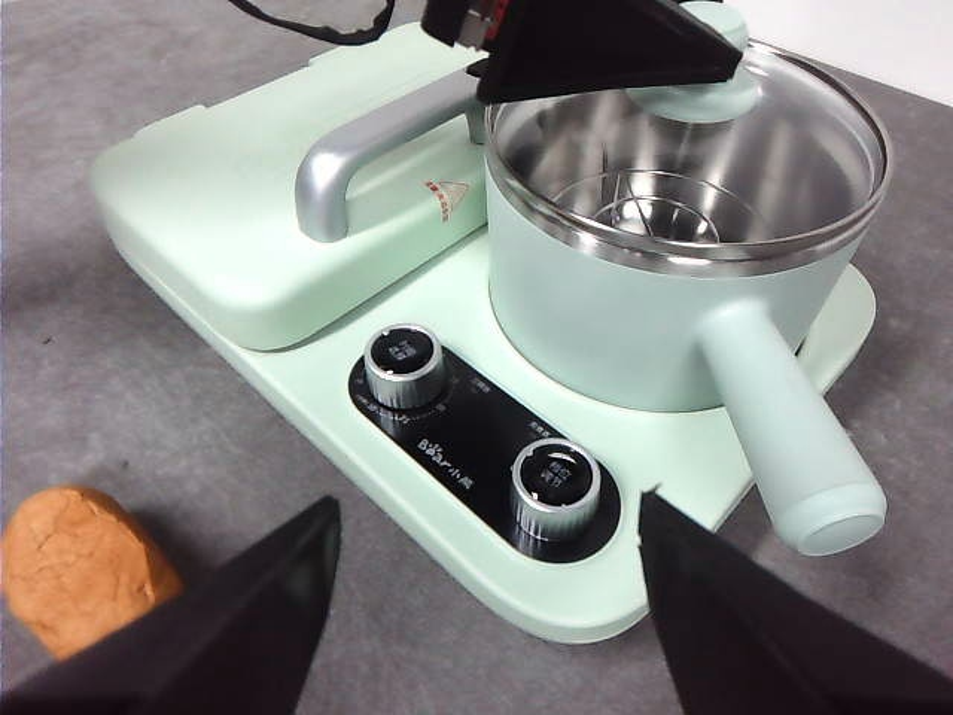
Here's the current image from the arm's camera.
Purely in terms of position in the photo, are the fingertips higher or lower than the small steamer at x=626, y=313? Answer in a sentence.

The fingertips are lower in the photo.

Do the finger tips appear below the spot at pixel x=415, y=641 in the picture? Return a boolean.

False.

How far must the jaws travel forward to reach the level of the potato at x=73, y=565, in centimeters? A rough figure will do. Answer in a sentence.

The gripper's remaining advance to be level with the potato at x=73, y=565 is 11 centimeters.

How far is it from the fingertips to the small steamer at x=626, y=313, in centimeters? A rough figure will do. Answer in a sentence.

From the end effector fingertips to the small steamer at x=626, y=313 it is 14 centimeters.

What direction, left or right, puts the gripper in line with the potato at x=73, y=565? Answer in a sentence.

For alignment with the potato at x=73, y=565, the direction of travel is left.

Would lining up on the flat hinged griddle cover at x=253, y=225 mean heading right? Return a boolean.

False

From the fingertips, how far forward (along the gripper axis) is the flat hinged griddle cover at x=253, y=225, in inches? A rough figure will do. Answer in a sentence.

The flat hinged griddle cover at x=253, y=225 lies ahead of the gripper tips, along the gripper axis, by 8 inches.

